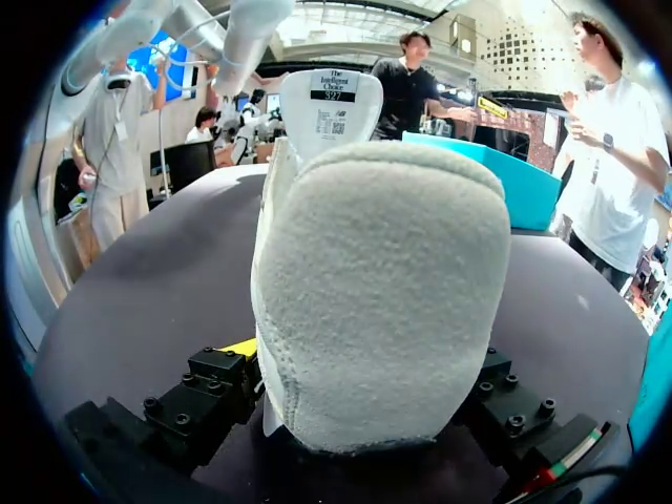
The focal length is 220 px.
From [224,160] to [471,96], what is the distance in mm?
5958

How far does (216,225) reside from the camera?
0.280m

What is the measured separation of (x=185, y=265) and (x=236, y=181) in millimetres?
412

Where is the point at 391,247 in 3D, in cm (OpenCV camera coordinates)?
(0.8, -0.2, 4.5)

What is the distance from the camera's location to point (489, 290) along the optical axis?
47 mm

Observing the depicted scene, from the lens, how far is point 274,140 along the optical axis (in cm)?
239.8

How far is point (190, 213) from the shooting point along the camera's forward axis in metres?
0.319

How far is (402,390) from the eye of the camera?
46 mm

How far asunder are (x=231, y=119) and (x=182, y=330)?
3.892m

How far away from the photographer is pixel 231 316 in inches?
5.83

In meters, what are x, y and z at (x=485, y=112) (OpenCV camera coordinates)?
(3.555, -3.829, 4.066)

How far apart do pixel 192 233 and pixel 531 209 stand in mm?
628

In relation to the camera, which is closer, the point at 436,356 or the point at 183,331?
the point at 436,356

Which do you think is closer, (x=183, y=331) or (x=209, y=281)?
(x=183, y=331)

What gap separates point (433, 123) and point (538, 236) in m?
4.813

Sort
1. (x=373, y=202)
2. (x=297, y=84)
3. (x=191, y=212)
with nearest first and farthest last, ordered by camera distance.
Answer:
(x=373, y=202)
(x=297, y=84)
(x=191, y=212)

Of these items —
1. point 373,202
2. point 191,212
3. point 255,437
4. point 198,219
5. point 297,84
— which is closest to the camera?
point 373,202

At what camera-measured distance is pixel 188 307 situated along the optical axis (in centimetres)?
14.7

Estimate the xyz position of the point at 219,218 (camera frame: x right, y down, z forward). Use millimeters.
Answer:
(-205, -62, 300)

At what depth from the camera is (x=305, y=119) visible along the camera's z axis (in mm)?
140

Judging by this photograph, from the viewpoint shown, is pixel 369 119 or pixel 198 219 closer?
pixel 369 119

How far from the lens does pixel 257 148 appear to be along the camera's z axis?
2211mm

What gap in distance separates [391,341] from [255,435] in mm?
99
